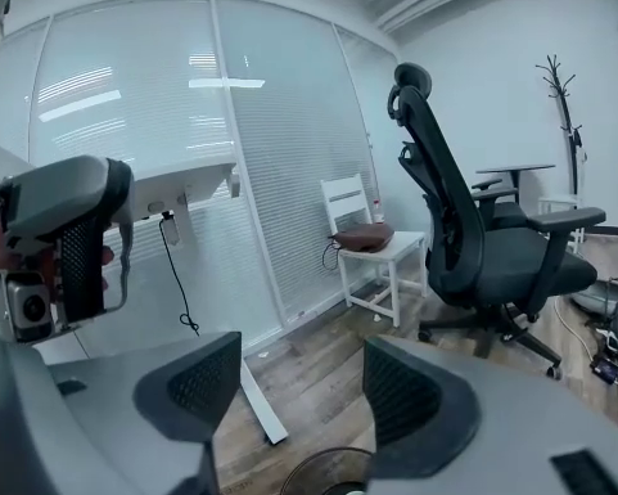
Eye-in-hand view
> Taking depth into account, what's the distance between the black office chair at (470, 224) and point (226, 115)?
117.5cm.
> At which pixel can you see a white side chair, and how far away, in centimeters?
(379, 257), 96.0cm
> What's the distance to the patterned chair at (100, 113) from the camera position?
Not visible.
